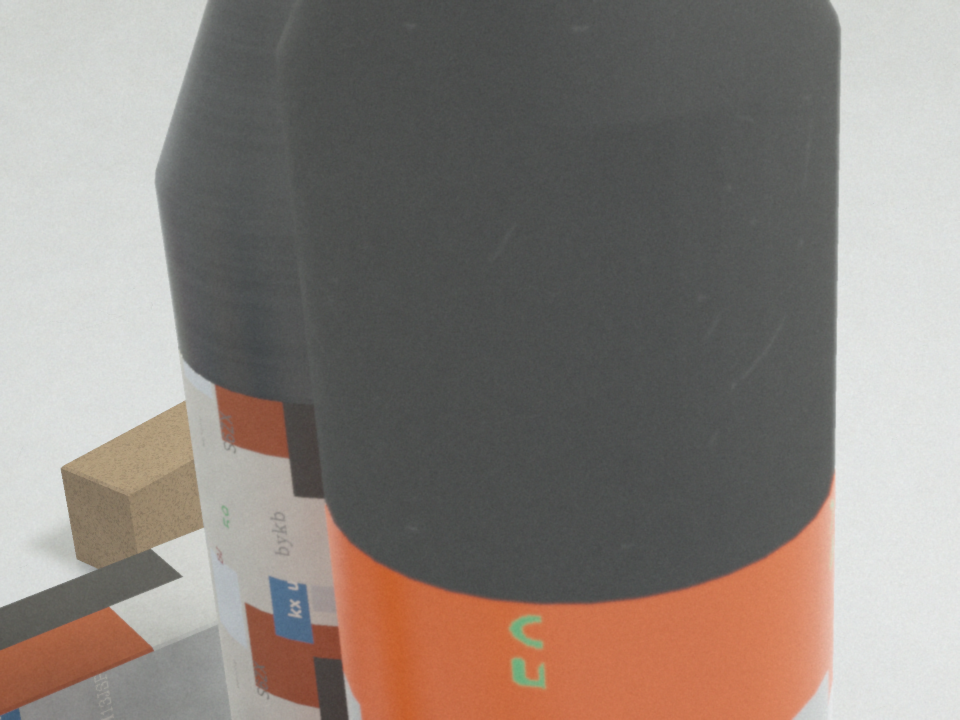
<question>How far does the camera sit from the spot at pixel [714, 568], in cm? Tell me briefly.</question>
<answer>31.8 cm or so.</answer>
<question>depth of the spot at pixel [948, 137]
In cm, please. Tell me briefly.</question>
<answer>Roughly 91.5 cm.</answer>
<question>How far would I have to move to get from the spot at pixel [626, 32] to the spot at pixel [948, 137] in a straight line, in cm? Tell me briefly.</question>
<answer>Around 66.3 cm.</answer>
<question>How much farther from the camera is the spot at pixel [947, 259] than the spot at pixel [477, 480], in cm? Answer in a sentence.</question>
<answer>It's 48.8 cm farther away.</answer>
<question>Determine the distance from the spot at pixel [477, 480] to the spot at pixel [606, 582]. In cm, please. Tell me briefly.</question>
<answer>roughly 2.6 cm</answer>
